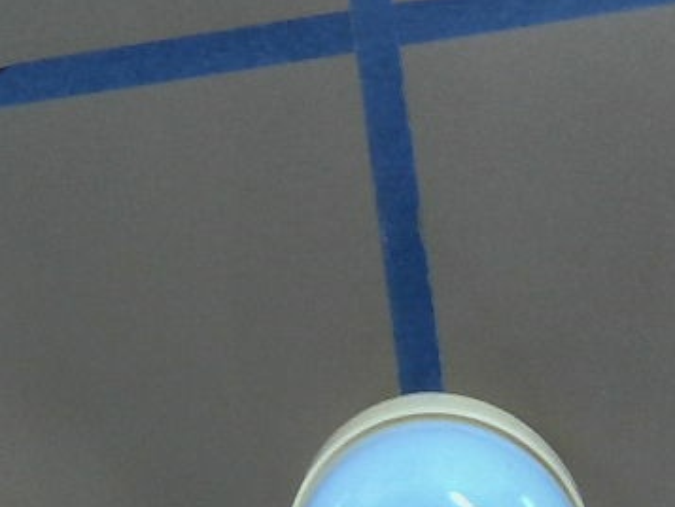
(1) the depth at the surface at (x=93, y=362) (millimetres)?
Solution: 208
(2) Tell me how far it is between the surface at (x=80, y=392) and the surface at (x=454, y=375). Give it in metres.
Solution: 0.087
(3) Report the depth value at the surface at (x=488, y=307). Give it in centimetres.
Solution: 19.5
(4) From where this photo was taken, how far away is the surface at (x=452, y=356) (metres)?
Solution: 0.196
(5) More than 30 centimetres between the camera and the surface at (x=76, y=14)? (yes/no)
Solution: no
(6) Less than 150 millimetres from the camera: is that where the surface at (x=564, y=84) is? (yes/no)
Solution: no
